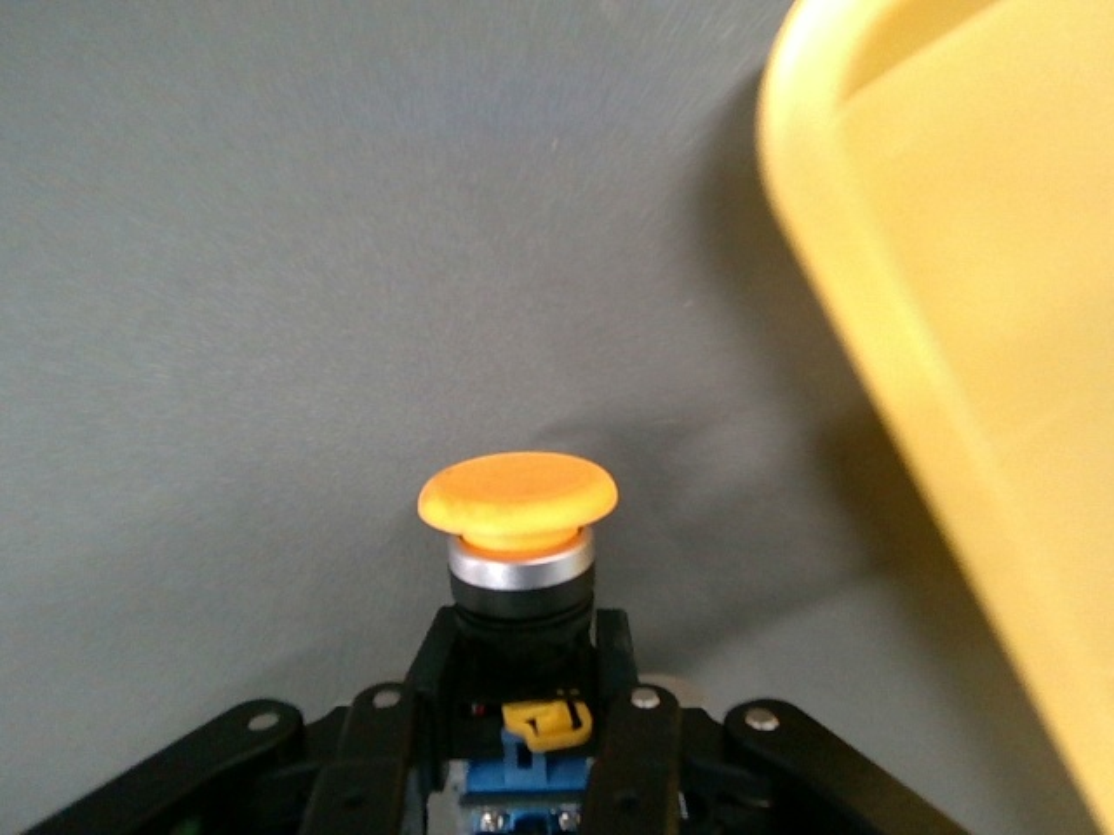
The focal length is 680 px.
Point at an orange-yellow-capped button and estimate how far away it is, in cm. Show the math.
Pixel: (516, 505)
Endpoints: (418, 506), (615, 506)
Size in pixels = 615 - 418 = 197 px
Physical size ≈ 3.8 cm
Depth = focal length * physical size / size in pixels = 680 * 3.8 / 197 = 13.1 cm
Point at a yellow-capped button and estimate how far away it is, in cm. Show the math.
Pixel: (550, 726)
Endpoints: (507, 728), (593, 724)
Size in pixels = sqrt((593 - 507)^2 + (728 - 724)^2) = 86 px
Physical size ≈ 1.5 cm
Depth = focal length * physical size / size in pixels = 680 * 1.5 / 86 = 11.9 cm
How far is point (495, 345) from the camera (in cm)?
16.5
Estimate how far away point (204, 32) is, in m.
0.15
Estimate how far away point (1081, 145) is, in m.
0.16
